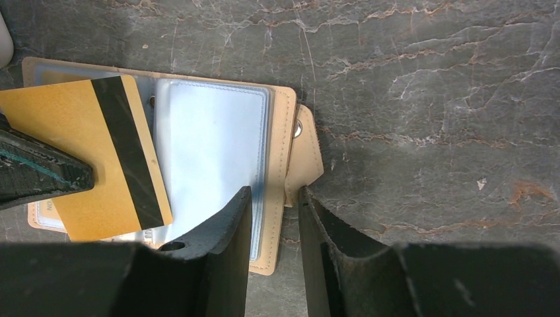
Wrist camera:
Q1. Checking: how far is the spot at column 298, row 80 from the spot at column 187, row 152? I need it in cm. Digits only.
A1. 7.0

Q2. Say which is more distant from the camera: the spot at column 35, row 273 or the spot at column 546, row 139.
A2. spot at column 546, row 139

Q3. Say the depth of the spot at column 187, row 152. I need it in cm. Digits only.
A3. 15.6

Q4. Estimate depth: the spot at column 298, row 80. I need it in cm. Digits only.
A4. 14.6

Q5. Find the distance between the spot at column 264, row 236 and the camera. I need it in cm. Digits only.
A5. 15.8

